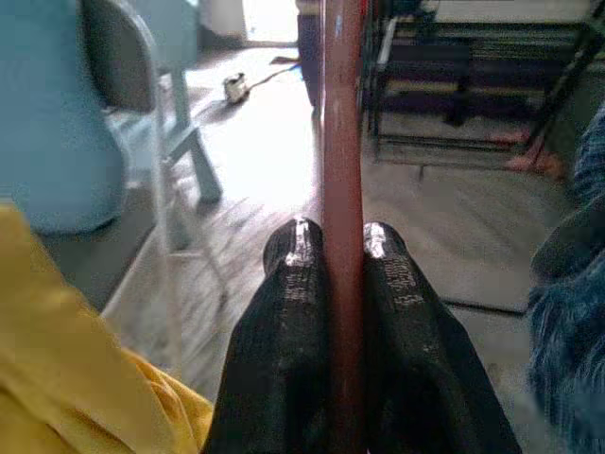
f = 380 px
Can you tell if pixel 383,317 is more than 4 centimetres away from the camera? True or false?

True.

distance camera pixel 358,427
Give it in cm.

Roughly 6.6 centimetres.

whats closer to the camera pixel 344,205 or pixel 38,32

Pixel 344,205.

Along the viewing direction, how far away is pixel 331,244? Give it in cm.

Roughly 8.0 centimetres.

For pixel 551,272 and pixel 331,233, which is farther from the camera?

Pixel 551,272.

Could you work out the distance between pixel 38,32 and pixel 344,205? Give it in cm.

Roughly 59.1 centimetres.

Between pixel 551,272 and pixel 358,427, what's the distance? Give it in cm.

Roughly 41.0 centimetres.

